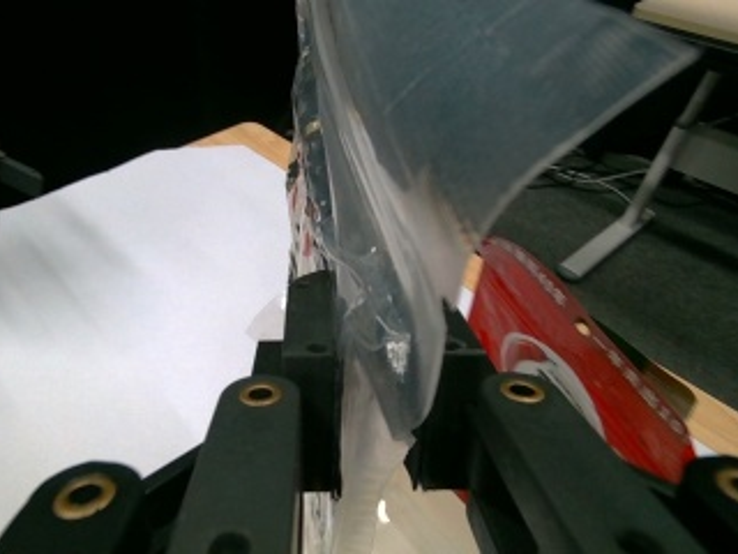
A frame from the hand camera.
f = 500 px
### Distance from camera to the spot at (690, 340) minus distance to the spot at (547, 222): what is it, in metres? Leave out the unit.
-0.35

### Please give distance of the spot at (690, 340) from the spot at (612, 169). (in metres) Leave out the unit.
0.85

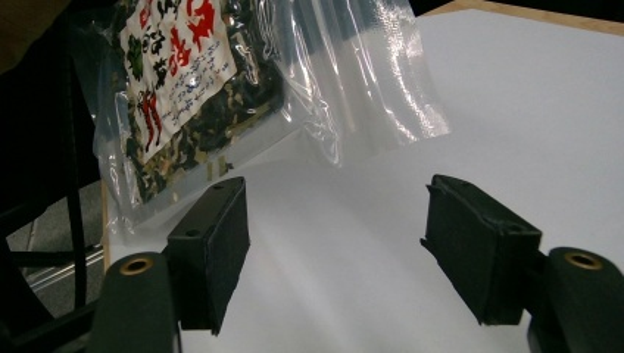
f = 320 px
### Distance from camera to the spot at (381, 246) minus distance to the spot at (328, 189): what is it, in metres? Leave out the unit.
-0.04

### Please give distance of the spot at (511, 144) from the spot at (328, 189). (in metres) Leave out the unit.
0.14

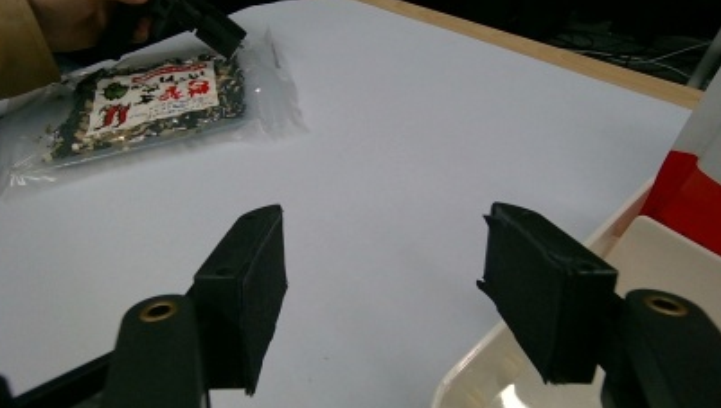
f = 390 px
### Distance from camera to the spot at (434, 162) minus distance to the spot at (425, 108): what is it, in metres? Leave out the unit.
-0.05

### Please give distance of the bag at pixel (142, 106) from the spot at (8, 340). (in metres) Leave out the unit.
0.22

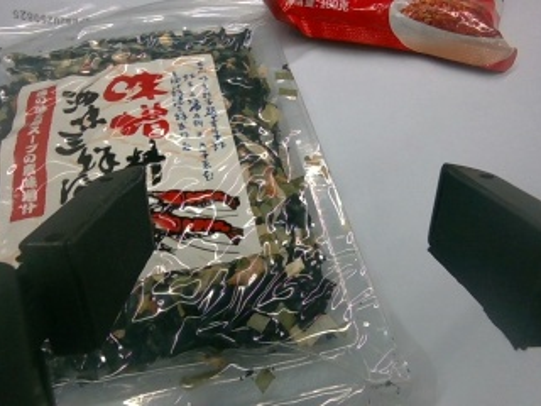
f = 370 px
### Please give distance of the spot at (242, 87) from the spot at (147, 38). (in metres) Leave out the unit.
0.07

